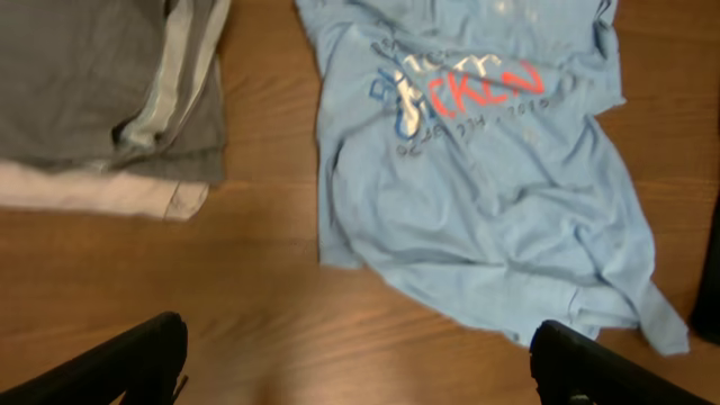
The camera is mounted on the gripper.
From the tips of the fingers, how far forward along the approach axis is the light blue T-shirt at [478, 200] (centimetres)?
Roughly 35.8 cm ahead of the tips.

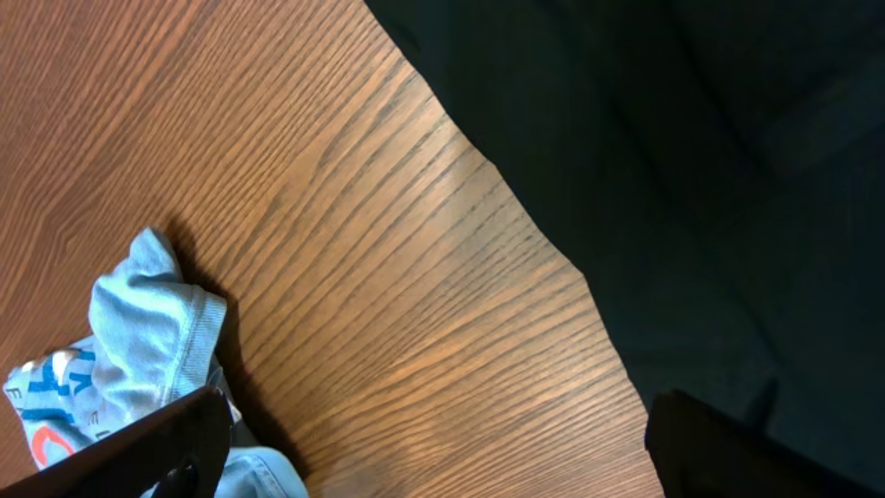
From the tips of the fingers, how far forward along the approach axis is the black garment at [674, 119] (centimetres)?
Roughly 10.4 cm ahead of the tips.

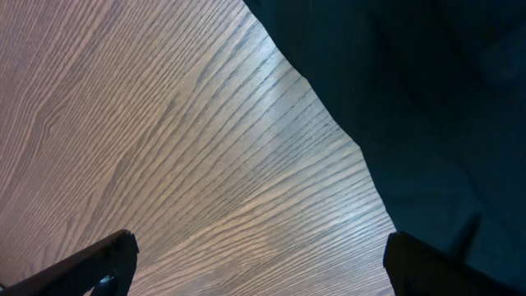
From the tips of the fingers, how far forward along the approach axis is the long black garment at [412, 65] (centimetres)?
Roughly 9.9 cm ahead of the tips.

